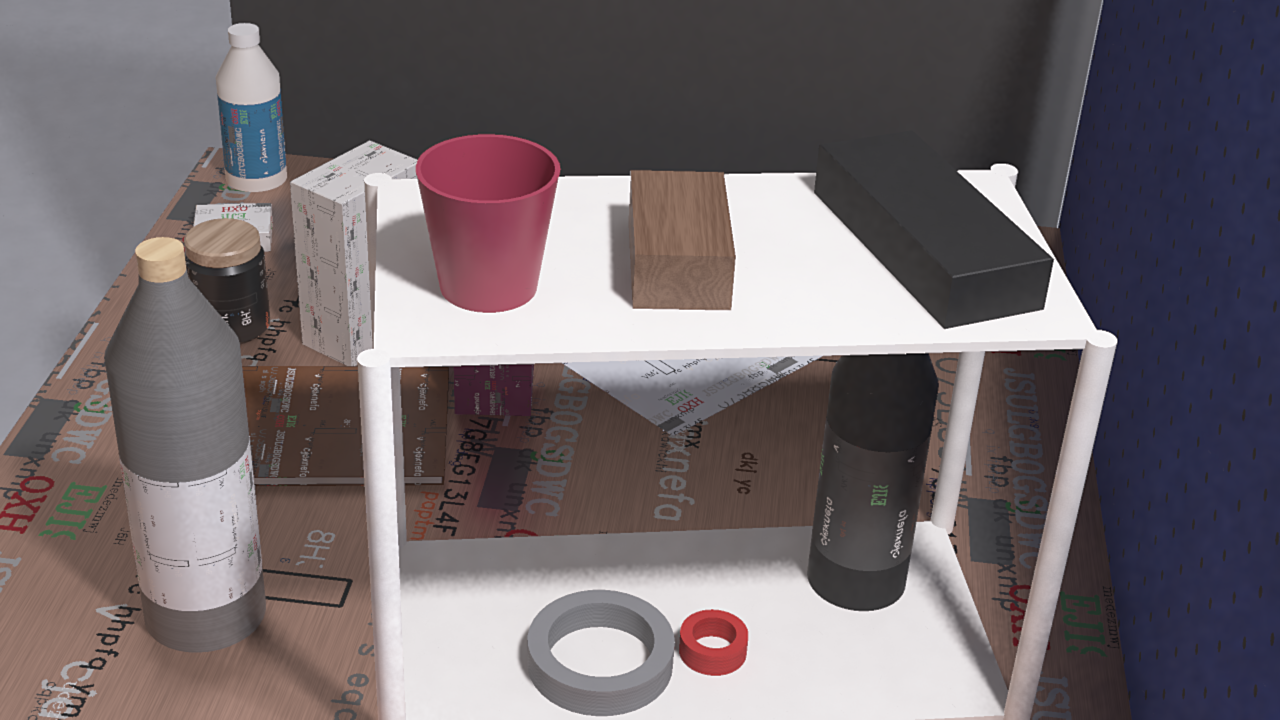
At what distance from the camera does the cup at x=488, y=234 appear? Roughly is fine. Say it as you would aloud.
Three feet.
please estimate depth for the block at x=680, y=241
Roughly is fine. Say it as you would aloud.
Four feet.
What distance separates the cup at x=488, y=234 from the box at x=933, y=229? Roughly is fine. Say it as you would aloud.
One foot.
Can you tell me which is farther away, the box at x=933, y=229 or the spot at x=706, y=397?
The spot at x=706, y=397.
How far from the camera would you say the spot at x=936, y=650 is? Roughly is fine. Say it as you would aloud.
Four feet.
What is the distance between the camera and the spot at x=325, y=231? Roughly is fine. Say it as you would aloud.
Five feet.
